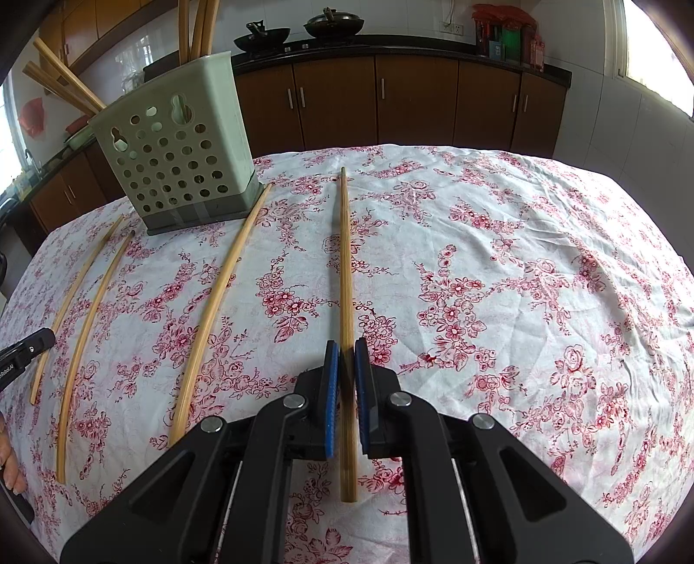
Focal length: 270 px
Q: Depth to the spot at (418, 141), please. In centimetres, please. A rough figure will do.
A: I'd estimate 124 cm.
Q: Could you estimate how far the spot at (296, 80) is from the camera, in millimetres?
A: Roughly 979 mm.
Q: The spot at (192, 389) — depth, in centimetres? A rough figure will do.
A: I'd say 12 cm.
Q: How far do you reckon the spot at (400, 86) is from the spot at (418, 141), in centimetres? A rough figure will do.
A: It's about 33 cm.
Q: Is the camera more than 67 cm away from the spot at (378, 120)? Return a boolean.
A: true
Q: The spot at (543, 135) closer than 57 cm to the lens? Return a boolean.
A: false
